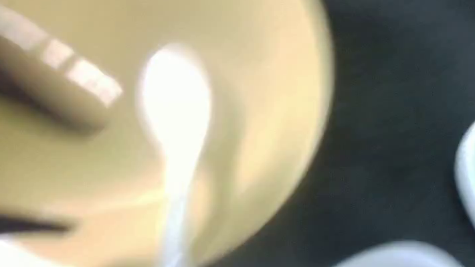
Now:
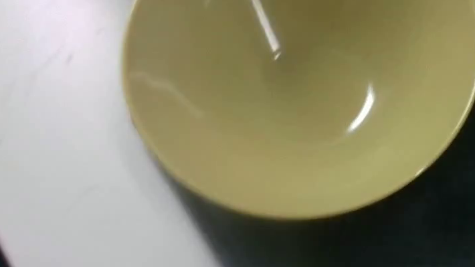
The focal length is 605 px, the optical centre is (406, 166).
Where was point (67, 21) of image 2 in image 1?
out of view
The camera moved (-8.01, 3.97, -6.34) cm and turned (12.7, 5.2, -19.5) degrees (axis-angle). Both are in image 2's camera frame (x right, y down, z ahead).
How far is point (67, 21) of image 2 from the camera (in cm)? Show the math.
Match in image 1: out of view, so can't triangulate
Depth by eye ≈ 46.6 cm
